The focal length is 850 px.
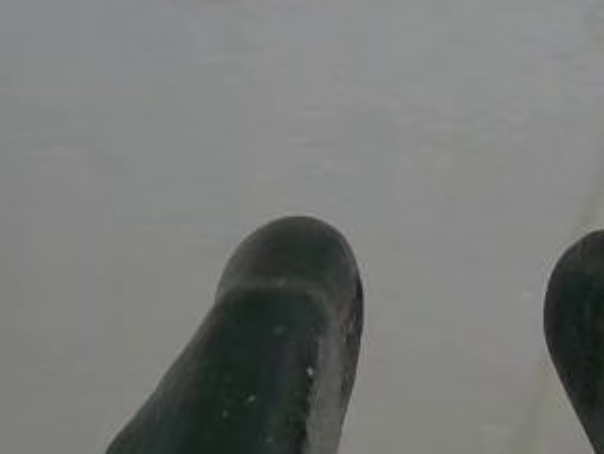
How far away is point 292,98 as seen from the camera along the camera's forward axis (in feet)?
1.36

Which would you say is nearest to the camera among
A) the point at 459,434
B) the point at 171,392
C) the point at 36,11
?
the point at 171,392

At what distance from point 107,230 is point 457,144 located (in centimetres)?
18.6

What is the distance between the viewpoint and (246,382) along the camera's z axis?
67mm

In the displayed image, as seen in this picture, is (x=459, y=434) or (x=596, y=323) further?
(x=459, y=434)

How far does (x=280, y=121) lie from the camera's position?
0.42 meters

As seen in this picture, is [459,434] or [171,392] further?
[459,434]

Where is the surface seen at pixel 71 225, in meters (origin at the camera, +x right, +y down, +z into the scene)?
(-0.115, -0.001, 0.446)

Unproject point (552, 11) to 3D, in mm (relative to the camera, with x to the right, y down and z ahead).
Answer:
(122, -105, 397)

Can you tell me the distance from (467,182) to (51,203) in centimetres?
21.4

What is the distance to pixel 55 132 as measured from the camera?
1.361 feet

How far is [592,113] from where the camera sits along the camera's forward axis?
1.422 feet

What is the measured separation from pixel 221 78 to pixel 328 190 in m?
0.09

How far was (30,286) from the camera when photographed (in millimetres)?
466

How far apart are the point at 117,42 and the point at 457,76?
0.530 feet

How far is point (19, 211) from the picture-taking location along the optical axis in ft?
1.44

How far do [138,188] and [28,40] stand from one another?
8.9cm

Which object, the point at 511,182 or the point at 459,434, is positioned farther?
the point at 459,434

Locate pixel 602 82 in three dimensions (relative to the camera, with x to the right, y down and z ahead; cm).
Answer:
(15.6, -7.5, 42.2)

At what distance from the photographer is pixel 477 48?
1.330 ft

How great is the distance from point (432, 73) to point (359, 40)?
0.04m

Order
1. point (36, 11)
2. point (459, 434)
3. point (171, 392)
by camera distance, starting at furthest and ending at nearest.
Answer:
point (459, 434), point (36, 11), point (171, 392)

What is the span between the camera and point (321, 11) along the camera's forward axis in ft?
1.27
